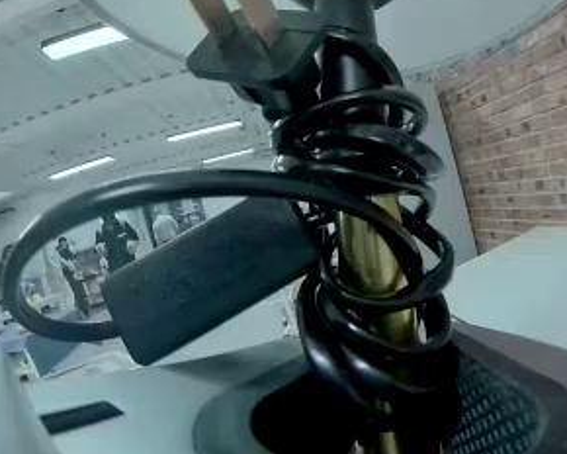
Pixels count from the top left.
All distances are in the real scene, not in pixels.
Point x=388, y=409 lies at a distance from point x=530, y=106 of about 1.145 m.
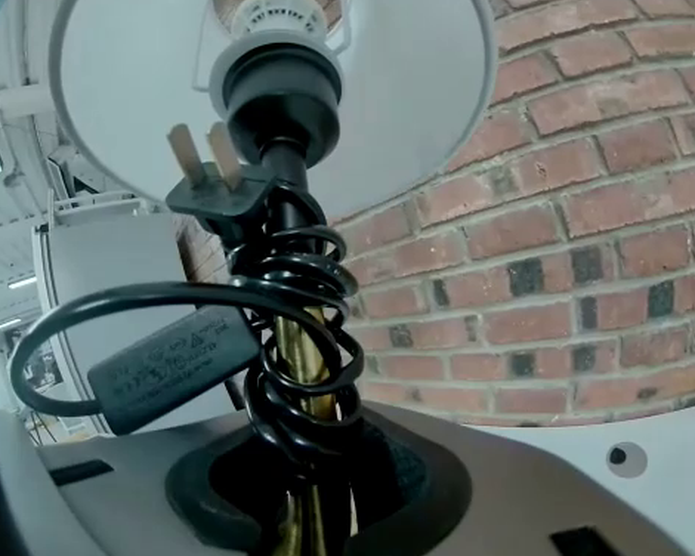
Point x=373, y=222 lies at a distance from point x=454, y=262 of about 0.134 m.
